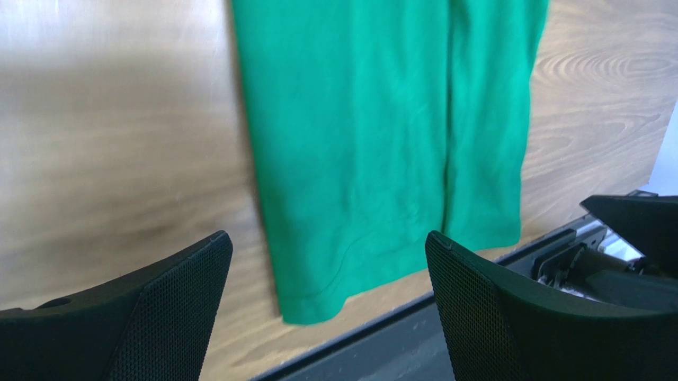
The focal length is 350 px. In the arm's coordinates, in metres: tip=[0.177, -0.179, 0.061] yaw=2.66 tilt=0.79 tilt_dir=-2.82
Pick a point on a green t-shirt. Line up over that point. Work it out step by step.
Green t-shirt: pixel (387, 80)
Spot straight below the gripper: (279, 205)
Error right in the image ≈ 0.074 m
Error up in the image ≈ 0.064 m
Image right, in the arm's axes = (cos(yaw), sin(yaw)) = (cos(2.66), sin(2.66)) = (-0.886, 0.463)
Image up, in the arm's axes = (-sin(yaw), cos(yaw)) = (-0.463, -0.886)
Move = error right × image right + error up × image up = 0.074 × (-0.886, 0.463) + 0.064 × (-0.463, -0.886) = (-0.095, -0.022) m
New position = tip + move = (0.177, -0.179) + (-0.095, -0.022) = (0.082, -0.201) m
Distance to move = √((-0.095)² + (-0.022)²) = 0.098 m
Lined up before moving (within 0.02 m)? 0.098 ≥ 0.02, so no
